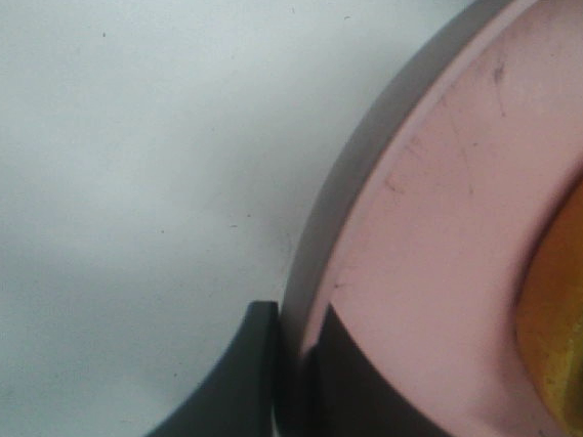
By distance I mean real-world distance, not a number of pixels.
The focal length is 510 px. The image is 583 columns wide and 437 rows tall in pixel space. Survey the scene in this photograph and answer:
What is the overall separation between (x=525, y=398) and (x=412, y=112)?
0.094 m

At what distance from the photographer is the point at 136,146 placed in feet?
0.642

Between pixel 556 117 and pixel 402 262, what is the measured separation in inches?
1.86

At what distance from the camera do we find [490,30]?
80 millimetres

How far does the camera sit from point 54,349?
8.15 inches

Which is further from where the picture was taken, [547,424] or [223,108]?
[223,108]

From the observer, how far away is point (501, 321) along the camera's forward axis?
0.426 feet

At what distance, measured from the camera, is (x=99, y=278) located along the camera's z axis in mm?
206

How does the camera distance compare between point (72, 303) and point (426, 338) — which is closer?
point (426, 338)

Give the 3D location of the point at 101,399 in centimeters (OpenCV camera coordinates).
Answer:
(-8.1, 7.8, 22.3)

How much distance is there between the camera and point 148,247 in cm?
21.0

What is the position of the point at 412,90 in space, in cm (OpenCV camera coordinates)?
(2.0, -2.1, 8.5)

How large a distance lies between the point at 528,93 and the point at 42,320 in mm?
186

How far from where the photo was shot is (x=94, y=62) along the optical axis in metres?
0.181

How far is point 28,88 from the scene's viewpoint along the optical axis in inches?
6.90

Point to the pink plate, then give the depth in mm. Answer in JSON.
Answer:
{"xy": [442, 235], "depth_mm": 116}

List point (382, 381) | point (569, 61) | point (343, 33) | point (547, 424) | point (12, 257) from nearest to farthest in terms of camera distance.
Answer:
point (382, 381)
point (569, 61)
point (547, 424)
point (12, 257)
point (343, 33)

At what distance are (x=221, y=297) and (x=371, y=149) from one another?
16.1 centimetres
